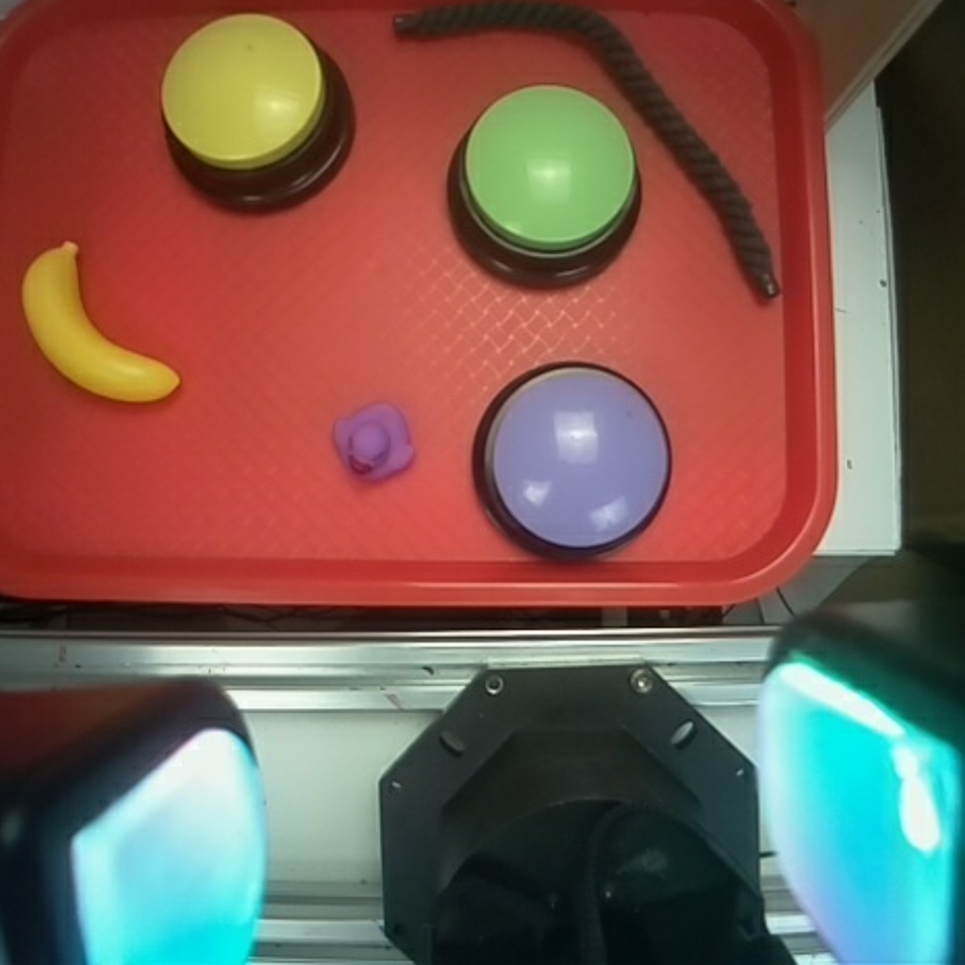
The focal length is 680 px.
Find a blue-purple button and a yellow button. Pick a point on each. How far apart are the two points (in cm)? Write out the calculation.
Blue-purple button: pixel (575, 459), depth ≈ 27.5 cm
Yellow button: pixel (251, 102), depth ≈ 28.0 cm
Difference across the image ≈ 20.4 cm
Depth difference = 28.0 - 27.5 = 0.5 cm
Distance = sqrt(difference across the image^2 + depth difference^2) = sqrt(20.4^2 + 0.5^2) = 20.4 cm
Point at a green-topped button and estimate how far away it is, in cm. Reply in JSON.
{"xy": [546, 176], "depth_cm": 28.2}
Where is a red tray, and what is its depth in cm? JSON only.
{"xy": [298, 532], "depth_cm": 29.9}
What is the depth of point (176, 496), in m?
0.299
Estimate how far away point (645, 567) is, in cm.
30.2
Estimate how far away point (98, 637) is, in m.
0.299
